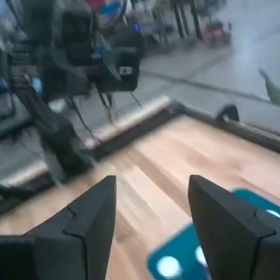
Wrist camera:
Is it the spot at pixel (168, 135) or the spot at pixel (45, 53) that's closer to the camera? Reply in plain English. The spot at pixel (45, 53), I think.
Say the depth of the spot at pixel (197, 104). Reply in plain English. Roughly 278.0 cm.
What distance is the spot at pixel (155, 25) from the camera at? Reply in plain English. Close to 452.9 cm.
